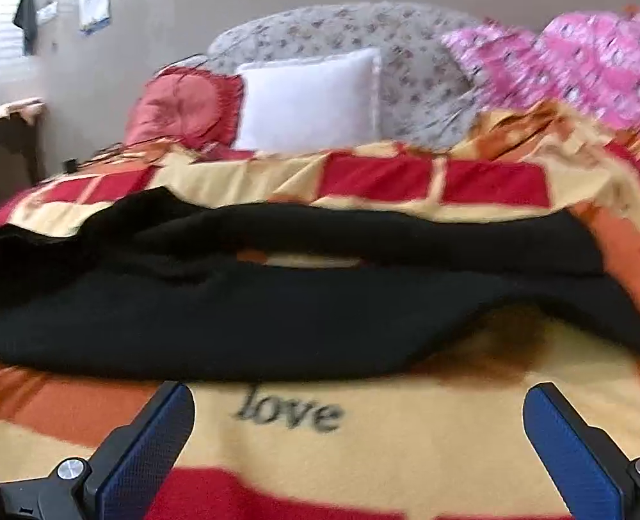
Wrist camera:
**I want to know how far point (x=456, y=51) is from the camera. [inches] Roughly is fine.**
35 in.

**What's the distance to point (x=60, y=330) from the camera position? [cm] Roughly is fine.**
23 cm.

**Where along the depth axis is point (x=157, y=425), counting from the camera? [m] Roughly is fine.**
0.09 m.

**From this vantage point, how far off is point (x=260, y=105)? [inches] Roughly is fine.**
37 in.

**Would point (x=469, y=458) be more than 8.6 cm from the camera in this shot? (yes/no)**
Yes.

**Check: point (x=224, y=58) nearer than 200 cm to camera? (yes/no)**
Yes.

